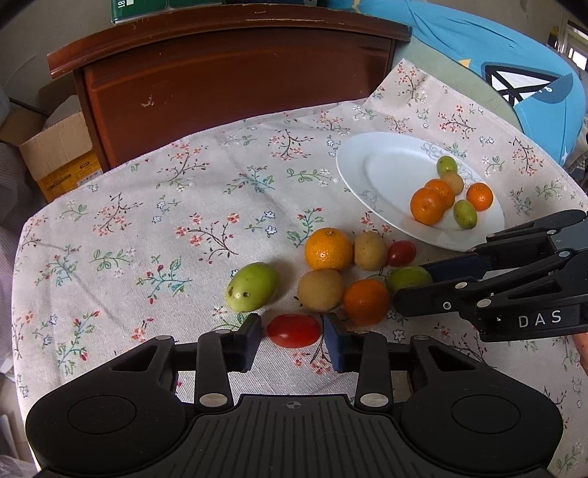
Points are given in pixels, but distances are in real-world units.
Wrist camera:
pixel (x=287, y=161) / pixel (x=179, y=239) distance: 14 cm.
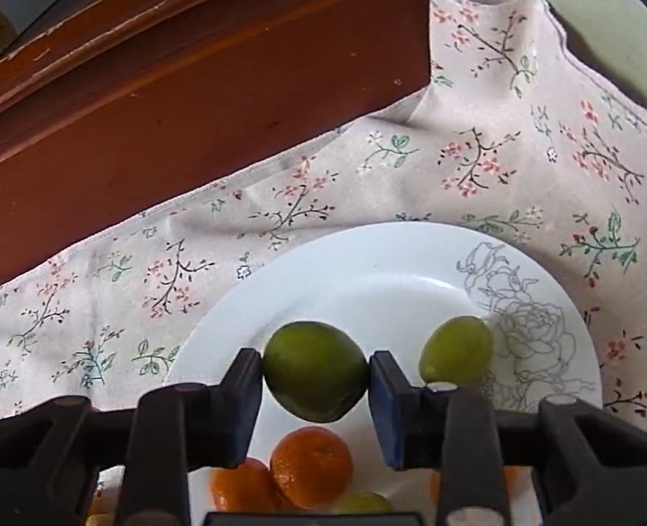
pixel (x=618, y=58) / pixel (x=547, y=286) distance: 11 cm.
